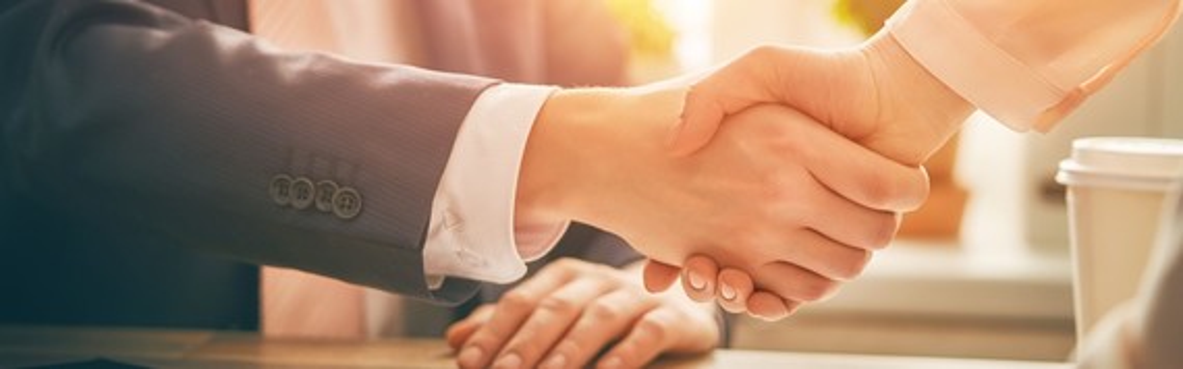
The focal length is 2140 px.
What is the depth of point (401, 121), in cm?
97.1
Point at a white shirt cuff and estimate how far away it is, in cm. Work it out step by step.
Pixel: (486, 193)
Endpoints: (470, 278), (509, 83)
Size in the image = √((509 - 470)² + (278 - 83)²) = 199 px
True size ≈ 9.3 cm
Distance = focal length × true size / size in the image = 2140 × 9.3 / 199 = 100.0 cm
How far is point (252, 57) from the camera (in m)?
0.991
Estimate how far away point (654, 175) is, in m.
1.037
